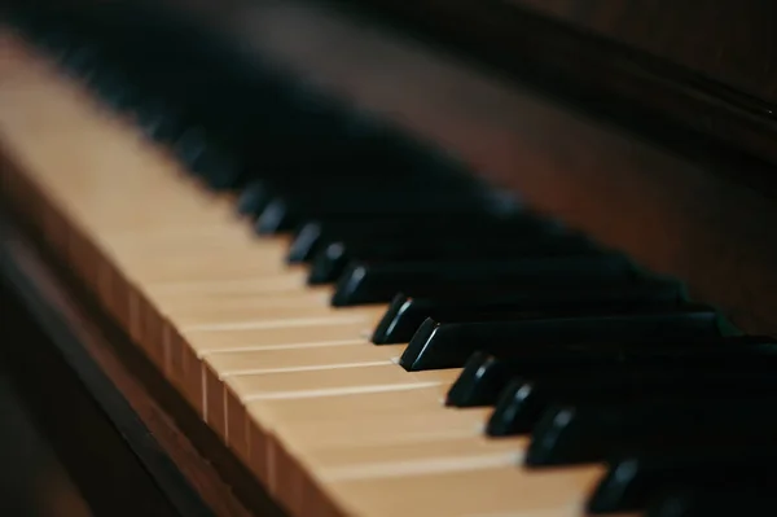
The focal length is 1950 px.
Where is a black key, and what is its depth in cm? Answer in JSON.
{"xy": [585, 355], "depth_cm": 48.4}
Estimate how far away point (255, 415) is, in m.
0.460
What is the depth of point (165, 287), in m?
0.564
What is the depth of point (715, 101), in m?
0.518
